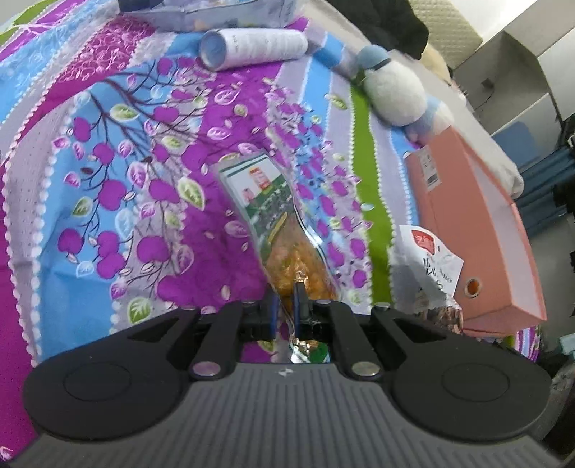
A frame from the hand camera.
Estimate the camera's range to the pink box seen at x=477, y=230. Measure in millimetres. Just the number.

277

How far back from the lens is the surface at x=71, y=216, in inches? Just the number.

5

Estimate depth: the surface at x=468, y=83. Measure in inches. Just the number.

63

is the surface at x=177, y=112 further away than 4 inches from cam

yes

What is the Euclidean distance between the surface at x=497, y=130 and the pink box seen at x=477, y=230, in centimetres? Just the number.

200

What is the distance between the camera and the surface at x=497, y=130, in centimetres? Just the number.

150

